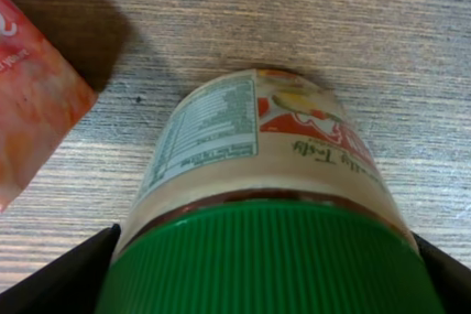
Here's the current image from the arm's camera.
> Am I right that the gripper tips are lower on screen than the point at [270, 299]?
No.
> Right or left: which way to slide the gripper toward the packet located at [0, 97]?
Easy: left.
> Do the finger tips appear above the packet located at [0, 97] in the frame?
No.
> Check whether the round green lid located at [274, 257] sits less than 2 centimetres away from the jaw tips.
no
